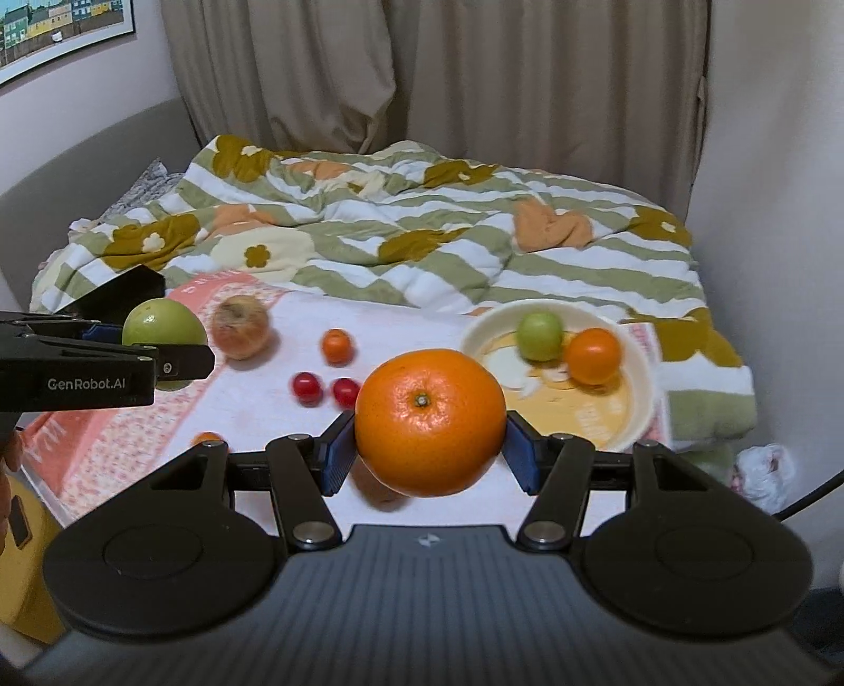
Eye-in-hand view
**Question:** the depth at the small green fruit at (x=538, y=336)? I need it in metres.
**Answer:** Maybe 0.376 m.

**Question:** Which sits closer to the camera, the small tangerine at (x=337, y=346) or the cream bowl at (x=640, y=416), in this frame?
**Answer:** Closer: the cream bowl

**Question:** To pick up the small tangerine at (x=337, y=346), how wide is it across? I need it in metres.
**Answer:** 0.037 m

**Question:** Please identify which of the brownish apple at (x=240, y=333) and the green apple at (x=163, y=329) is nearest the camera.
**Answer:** The green apple, by the look of it.

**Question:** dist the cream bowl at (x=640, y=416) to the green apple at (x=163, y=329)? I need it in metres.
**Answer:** My estimate is 0.371 m.

